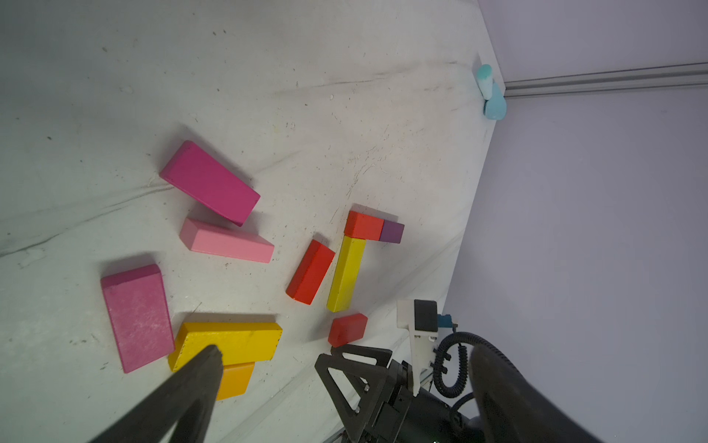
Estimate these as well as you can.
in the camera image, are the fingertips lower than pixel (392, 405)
No.
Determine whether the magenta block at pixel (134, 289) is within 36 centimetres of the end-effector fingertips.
yes
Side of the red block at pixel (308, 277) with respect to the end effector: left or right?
It's left for the red block at pixel (308, 277).
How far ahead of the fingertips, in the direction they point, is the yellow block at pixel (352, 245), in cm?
20 centimetres from the fingertips.
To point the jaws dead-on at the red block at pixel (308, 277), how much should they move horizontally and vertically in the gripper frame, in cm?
The alignment correction needed for the red block at pixel (308, 277) in the tool frame is 4 centimetres left and 8 centimetres down.
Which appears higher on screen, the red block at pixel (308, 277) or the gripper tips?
In the image, the red block at pixel (308, 277) appears higher than the gripper tips.
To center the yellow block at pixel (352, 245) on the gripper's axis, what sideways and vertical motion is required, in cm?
Move 1 centimetre to the right and 8 centimetres down.
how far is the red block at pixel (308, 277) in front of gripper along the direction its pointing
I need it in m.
0.14 metres or so.
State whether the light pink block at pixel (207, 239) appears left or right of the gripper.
Easy: left.
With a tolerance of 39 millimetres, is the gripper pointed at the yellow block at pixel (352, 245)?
no
